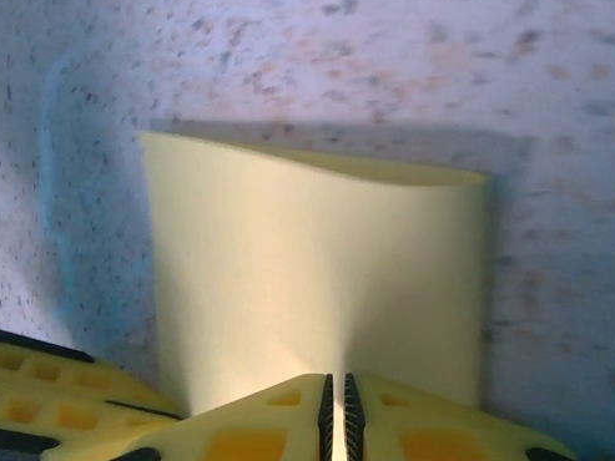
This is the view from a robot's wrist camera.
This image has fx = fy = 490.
Input: How far is it from the spot at pixel (174, 122) over to the spot at pixel (354, 127)?
1) 0.054 m
2) 0.083 m
3) 0.023 m
4) 0.035 m
Output: 1) 0.054 m
Input: How much distance separates the camera from the paper at (308, 263)?
1) 0.048 m
2) 0.184 m
3) 0.359 m
4) 0.094 m
Output: 4) 0.094 m
Input: how far away is the spot at pixel (583, 163) from the camera in this shot
1) 0.061 m
2) 0.134 m
3) 0.295 m
4) 0.650 m
Output: 1) 0.061 m
Input: what depth is the spot at pixel (354, 127) at
1) 0.163 m
2) 0.043 m
3) 0.022 m
4) 0.084 m
Output: 4) 0.084 m
